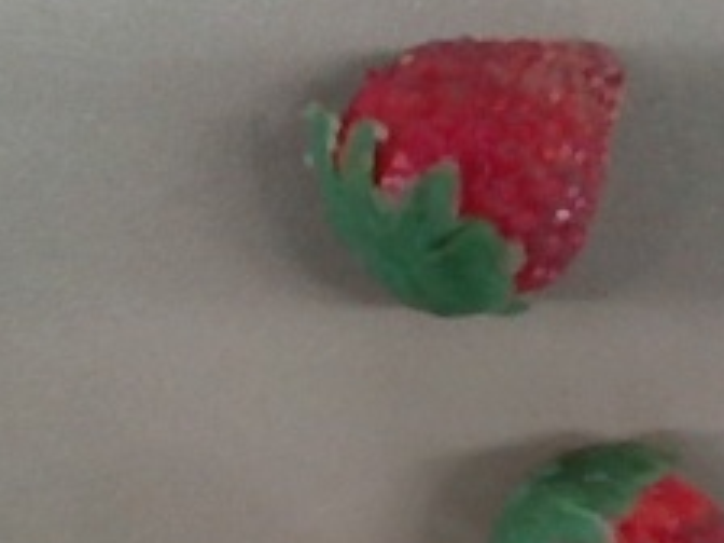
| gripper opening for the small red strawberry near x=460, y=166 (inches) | 1.2 |
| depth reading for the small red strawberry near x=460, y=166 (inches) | 5.0 |
